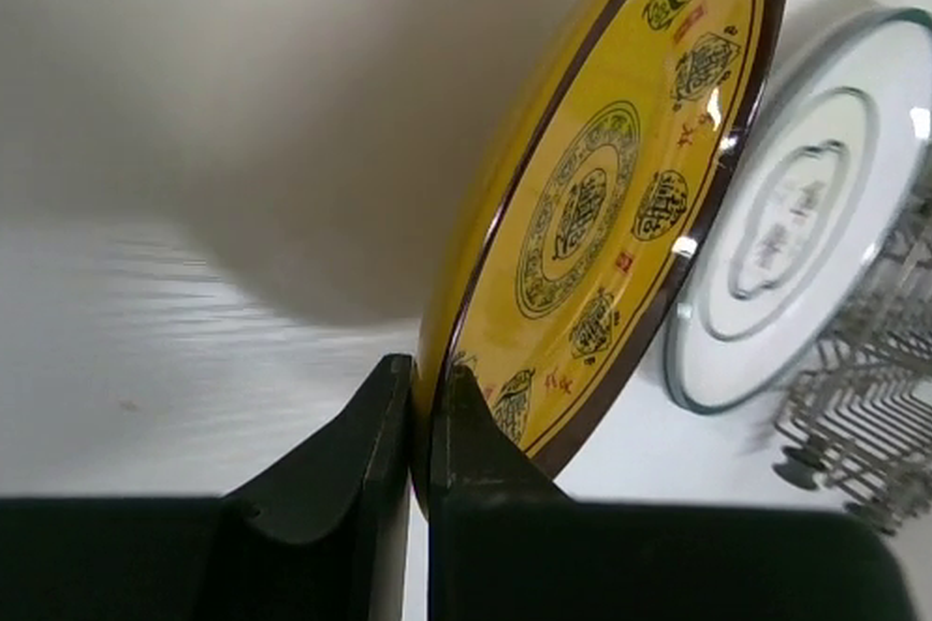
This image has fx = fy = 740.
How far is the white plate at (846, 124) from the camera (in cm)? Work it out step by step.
Real size ~ 17.5 cm
Edges: (723, 408), (895, 10)
Size in the image = sqrt((895 - 723)**2 + (408 - 10)**2) = 434 px
Depth = focal length * real size / size in the image = 740 * 17.5 / 434 = 29.8 cm
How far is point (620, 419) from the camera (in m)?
0.32
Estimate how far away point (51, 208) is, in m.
0.13
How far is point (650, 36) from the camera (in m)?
0.16
